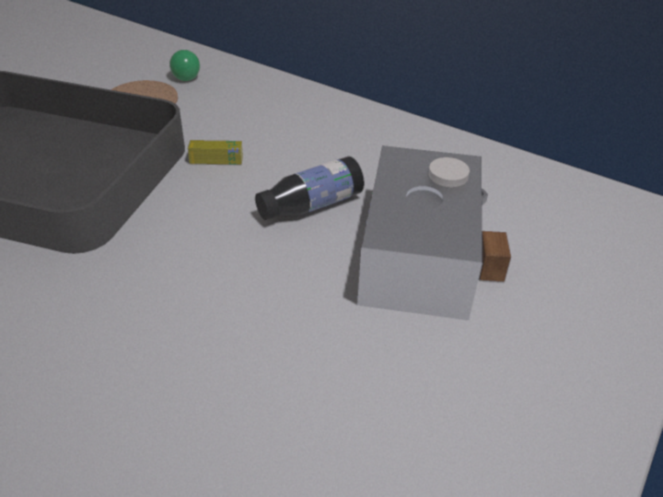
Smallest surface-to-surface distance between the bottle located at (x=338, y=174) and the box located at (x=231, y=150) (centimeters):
8.8
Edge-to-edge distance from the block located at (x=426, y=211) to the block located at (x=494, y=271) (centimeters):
0.7
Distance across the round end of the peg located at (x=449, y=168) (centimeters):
3.9
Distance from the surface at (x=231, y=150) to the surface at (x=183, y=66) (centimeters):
21.5
